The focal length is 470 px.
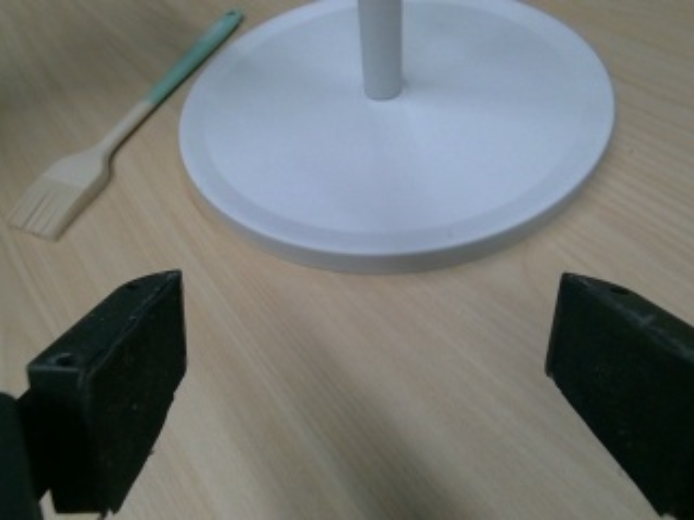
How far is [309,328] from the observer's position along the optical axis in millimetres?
174

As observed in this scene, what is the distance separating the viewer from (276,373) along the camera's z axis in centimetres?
16.4

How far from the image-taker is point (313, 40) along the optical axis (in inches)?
10.66

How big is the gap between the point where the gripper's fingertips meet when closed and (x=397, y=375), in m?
0.060

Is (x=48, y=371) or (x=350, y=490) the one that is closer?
(x=48, y=371)

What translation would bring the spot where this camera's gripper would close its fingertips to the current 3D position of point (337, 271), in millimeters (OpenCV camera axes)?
(-6, -2, 75)

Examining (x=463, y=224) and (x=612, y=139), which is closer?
(x=463, y=224)

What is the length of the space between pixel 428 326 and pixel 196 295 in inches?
3.60

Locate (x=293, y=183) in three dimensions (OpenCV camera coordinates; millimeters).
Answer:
(-23, -34, 205)

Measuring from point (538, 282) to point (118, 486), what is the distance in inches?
6.06

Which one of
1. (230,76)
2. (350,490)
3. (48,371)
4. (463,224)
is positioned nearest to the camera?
(48,371)

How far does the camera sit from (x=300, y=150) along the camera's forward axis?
217mm

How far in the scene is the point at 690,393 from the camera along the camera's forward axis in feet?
0.219

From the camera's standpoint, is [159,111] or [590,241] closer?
[590,241]

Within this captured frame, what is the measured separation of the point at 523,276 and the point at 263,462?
0.114 metres

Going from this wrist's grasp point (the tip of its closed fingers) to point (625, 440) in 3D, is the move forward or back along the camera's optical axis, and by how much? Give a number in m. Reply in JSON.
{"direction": "back", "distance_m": 0.033}

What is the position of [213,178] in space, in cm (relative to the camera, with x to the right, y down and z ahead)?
(-6.0, -3.7, 21.0)

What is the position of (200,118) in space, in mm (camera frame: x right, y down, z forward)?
(-75, -73, 237)

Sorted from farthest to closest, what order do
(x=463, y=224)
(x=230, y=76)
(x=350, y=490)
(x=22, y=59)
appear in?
(x=22, y=59) > (x=230, y=76) > (x=463, y=224) > (x=350, y=490)

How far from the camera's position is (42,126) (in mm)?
265

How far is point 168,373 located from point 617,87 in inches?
9.81

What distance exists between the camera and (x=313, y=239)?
0.185m

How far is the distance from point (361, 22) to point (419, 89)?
4.5cm

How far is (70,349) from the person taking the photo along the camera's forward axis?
0.064 meters

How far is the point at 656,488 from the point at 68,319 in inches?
7.68

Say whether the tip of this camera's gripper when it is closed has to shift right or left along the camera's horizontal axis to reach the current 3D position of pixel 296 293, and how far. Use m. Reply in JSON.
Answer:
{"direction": "left", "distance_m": 0.022}

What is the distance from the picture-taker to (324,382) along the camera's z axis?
0.530 ft
